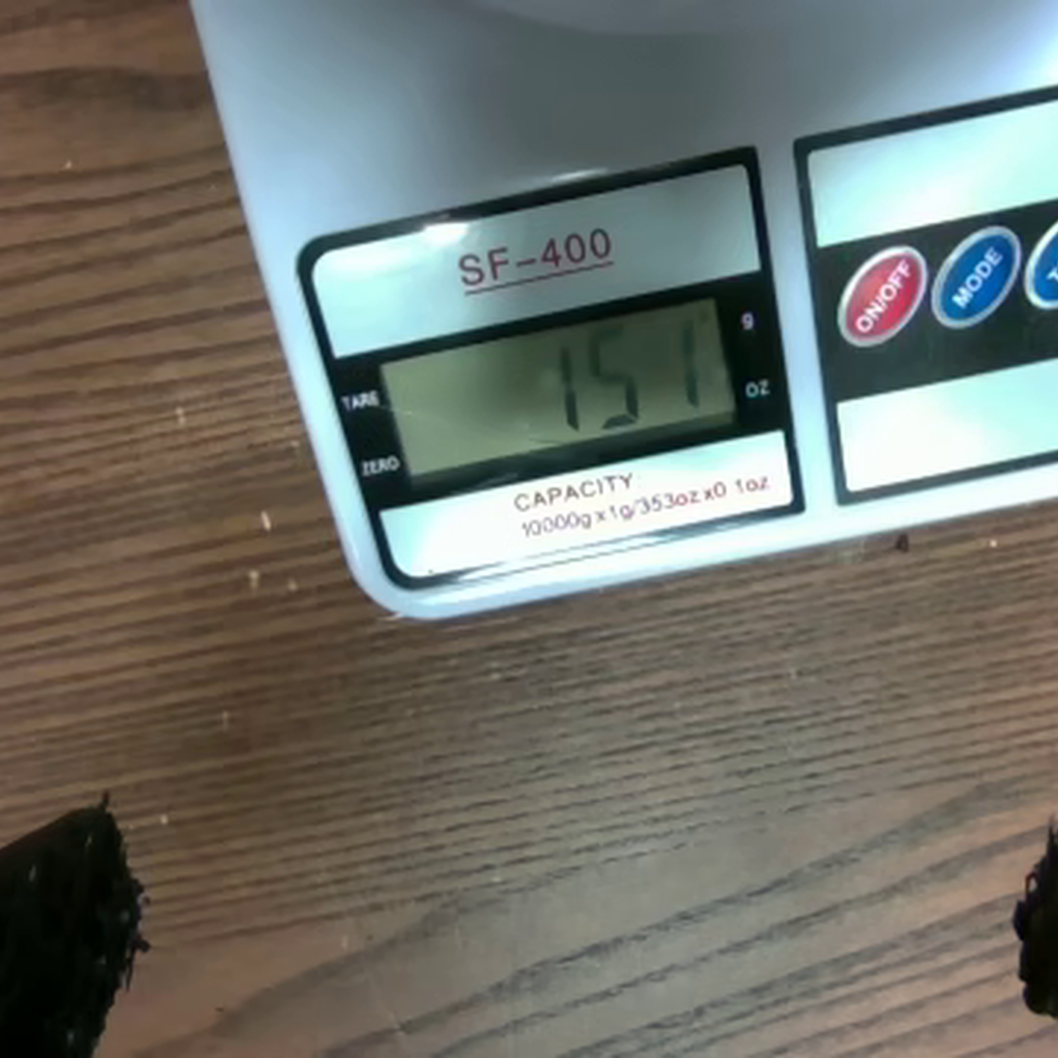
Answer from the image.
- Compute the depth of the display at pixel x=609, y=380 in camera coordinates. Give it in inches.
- 5.8 inches
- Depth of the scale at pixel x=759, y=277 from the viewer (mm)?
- 142 millimetres
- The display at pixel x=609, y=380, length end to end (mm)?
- 51 millimetres
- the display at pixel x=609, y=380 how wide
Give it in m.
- 0.018 metres
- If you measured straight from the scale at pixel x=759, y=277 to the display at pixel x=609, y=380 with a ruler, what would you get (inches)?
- 1.1 inches
